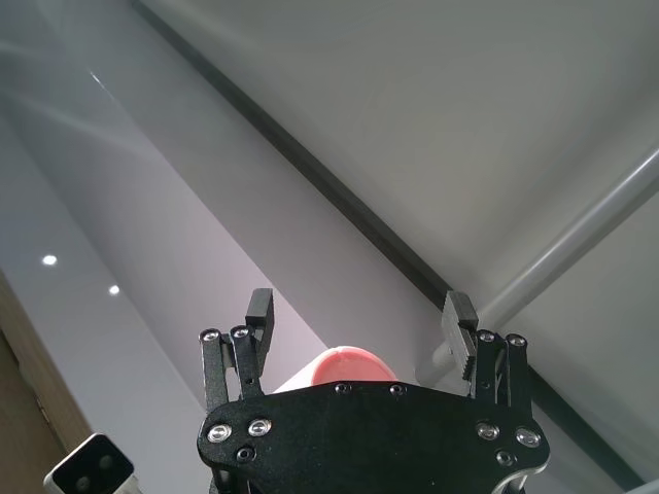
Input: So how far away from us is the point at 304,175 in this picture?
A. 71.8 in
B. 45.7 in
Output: B
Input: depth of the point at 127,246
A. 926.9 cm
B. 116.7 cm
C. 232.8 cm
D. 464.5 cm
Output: B
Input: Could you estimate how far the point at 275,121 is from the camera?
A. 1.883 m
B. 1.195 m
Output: B
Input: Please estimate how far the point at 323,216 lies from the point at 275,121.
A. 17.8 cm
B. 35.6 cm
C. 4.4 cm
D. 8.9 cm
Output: B
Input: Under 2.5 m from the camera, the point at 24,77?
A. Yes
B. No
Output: A
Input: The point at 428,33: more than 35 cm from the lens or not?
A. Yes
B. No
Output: A
